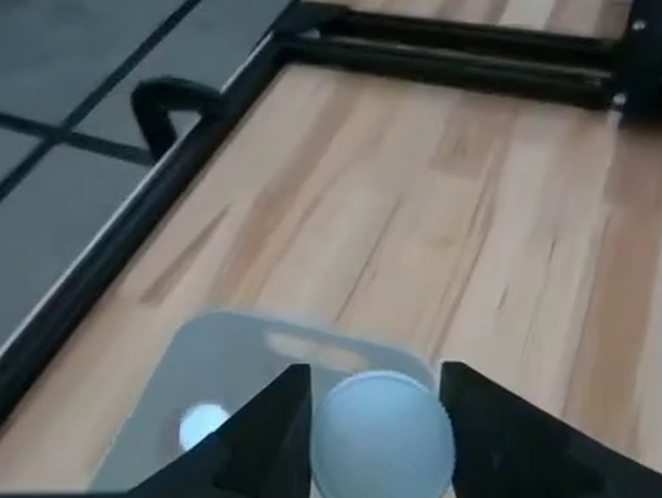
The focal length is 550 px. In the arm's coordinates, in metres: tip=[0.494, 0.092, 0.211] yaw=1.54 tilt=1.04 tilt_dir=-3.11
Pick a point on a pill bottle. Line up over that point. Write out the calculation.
Pill bottle: at (379, 446)
Going straight down, the gripper lands at: (384, 391)
Error right in the image ~ -0.002 m
Error up in the image ~ -0.015 m
Image right, in the arm's axes = (cos(yaw), sin(yaw)) = (cos(1.54), sin(1.54)) = (0.031, 1.000)
Image up, in the arm's axes = (-sin(yaw), cos(yaw)) = (-1.000, 0.031)
Move = error right * image right + error up * image up = -0.002 * (0.031, 1.000) + (-0.015) * (-1.000, 0.031) = (0.015, -0.002) m
New position = tip + move = (0.494, 0.092) + (0.015, -0.002) = (0.509, 0.090) m
Length of the move = sqrt(0.015**2 + (-0.002)**2) = 0.015 m
Already lined up (within 0.02 m)? 0.015 < 0.02, so yes
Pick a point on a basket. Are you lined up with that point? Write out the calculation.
Basket: at (231, 361)
Going straight down, the gripper lands at: (384, 391)
Error right in the image ~ -0.091 m
Error up in the image ~ 0.124 m
Image right, in the arm's axes = (cos(yaw), sin(yaw)) = (cos(1.54), sin(1.54)) = (0.031, 1.000)
Image up, in the arm's axes = (-sin(yaw), cos(yaw)) = (-1.000, 0.031)
Move = error right * image right + error up * image up = -0.091 * (0.031, 1.000) + 0.124 * (-1.000, 0.031) = (-0.127, -0.087) m
New position = tip + move = (0.494, 0.092) + (-0.127, -0.087) = (0.367, 0.005) m
Length of the move = sqrt((-0.127)**2 + (-0.087)**2) = 0.154 m
Lined up (within 0.02 m)? 0.154 >= 0.02, so no
